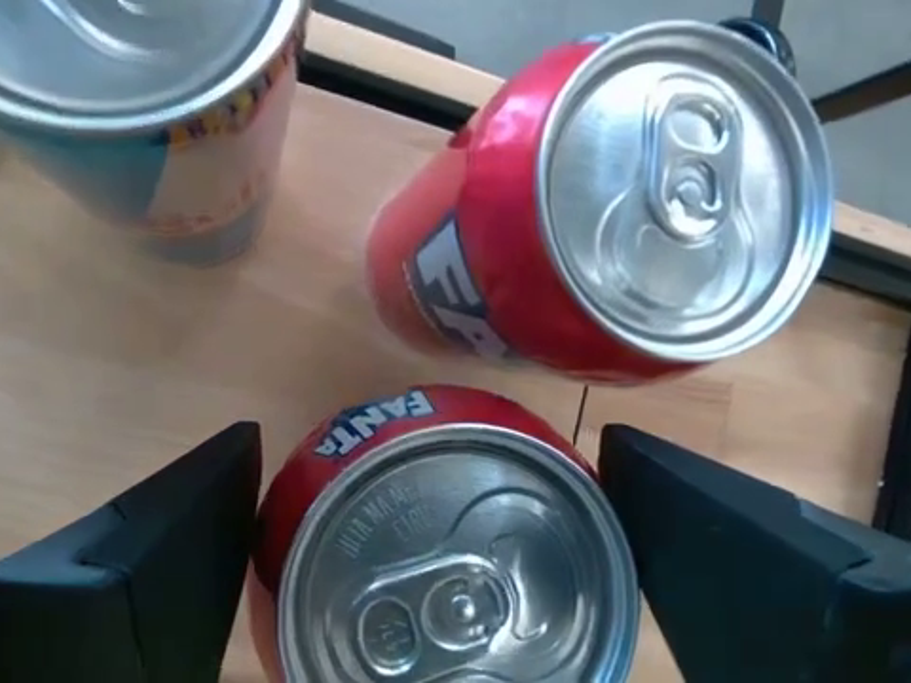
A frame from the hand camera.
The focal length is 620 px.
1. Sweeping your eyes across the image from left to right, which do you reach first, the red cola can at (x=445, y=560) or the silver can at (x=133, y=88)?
the silver can
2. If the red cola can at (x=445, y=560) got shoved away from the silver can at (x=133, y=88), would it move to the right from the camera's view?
yes
